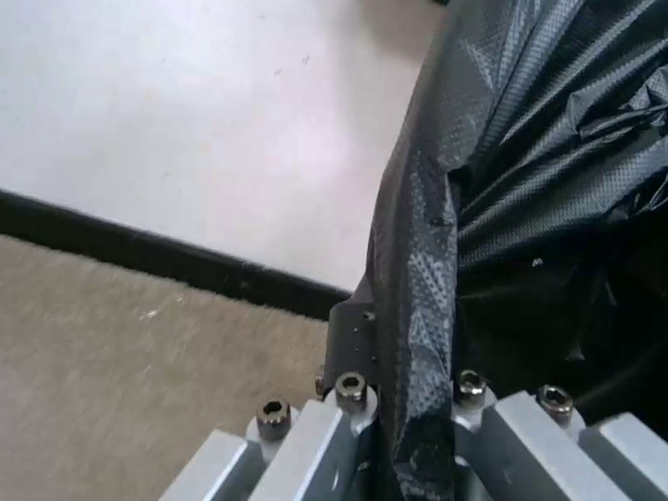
### So how far away from us is pixel 81,135 in this picture?
47.1 cm.

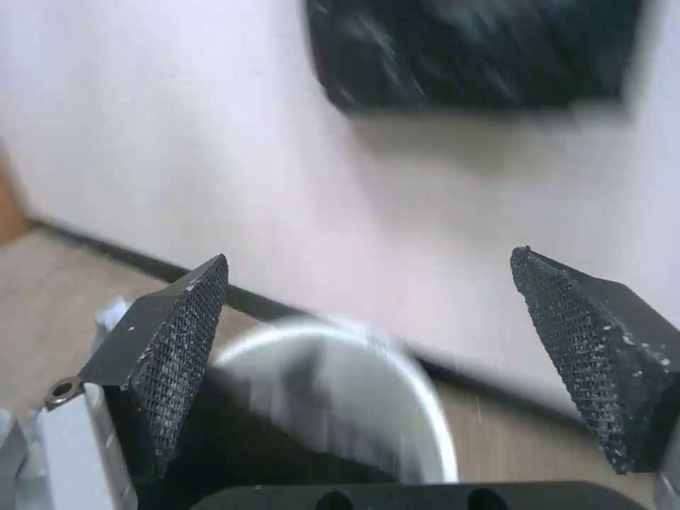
### So how far away from us is pixel 411,336 in this picture?
65.0 cm.

